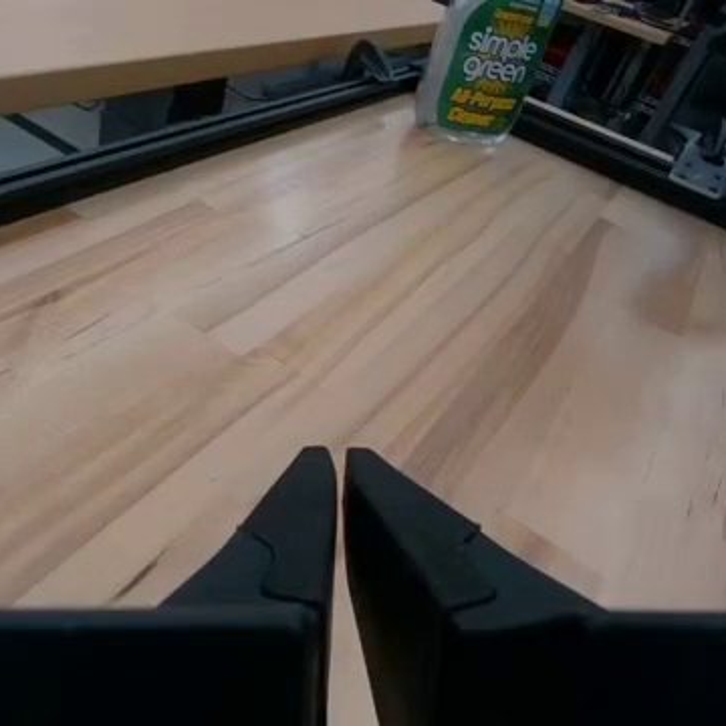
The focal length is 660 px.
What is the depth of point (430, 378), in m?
0.348
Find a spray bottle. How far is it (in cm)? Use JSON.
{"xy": [495, 31], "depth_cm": 58.1}
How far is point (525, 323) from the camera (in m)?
0.411
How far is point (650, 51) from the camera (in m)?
3.344
